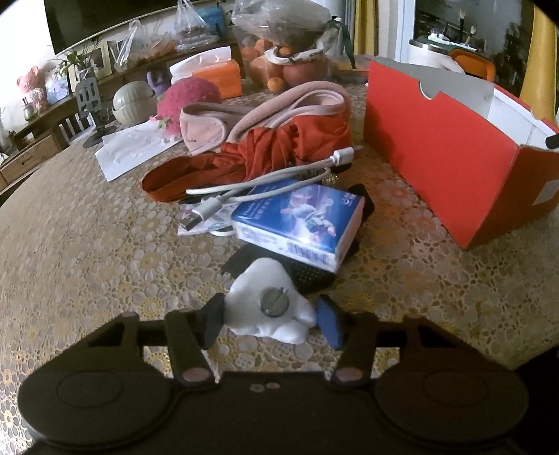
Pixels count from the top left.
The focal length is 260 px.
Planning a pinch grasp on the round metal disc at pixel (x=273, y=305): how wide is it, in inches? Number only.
0.6
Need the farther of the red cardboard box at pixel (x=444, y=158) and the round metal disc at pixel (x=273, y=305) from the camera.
red cardboard box
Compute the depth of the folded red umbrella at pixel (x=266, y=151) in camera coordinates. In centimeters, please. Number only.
21.0
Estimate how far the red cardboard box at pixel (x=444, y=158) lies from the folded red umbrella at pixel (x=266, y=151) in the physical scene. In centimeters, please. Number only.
15.8
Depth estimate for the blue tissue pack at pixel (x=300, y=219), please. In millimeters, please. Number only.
154
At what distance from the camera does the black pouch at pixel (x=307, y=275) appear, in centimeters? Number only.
17.2
